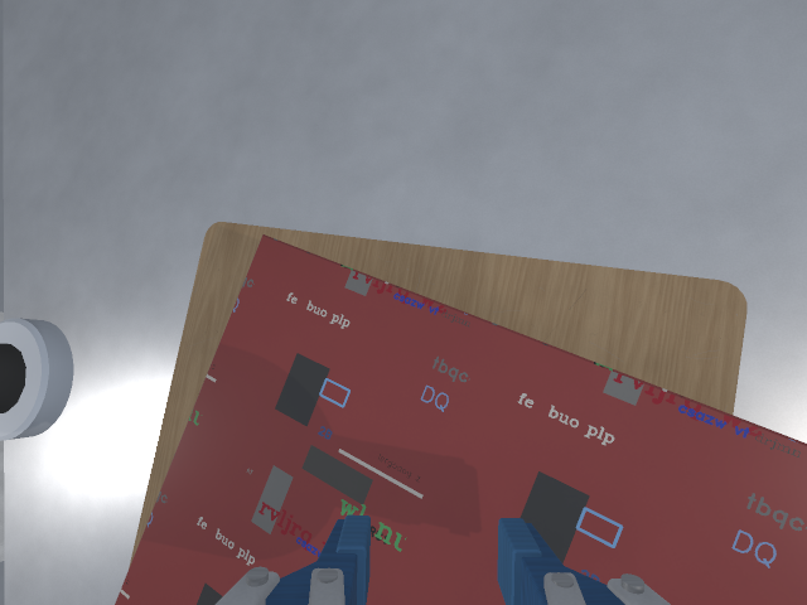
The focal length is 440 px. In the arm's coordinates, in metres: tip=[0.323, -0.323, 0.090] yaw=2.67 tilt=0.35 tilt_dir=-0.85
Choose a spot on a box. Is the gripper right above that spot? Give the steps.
Box: at (454, 458)
Where the gripper would land: (455, 514)
Error right in the picture ≈ -0.001 m
Error up in the picture ≈ 0.020 m
Picture right, in the arm's axes = (cos(yaw), sin(yaw)) = (cos(2.67), sin(2.67)) = (-0.891, 0.454)
Picture up, in the arm's axes = (-sin(yaw), cos(yaw)) = (-0.454, -0.891)
Move = error right × picture right + error up × picture up = -0.001 × (-0.891, 0.454) + 0.020 × (-0.454, -0.891) = (-0.008, -0.018) m
Goal = tip + move = (0.323, -0.323) + (-0.008, -0.018) = (0.315, -0.341) m
Distance to move = √((-0.008)² + (-0.018)²) = 0.01970 m
Lined up (within 0.02 m)? 0.01970 < 0.02, so yes
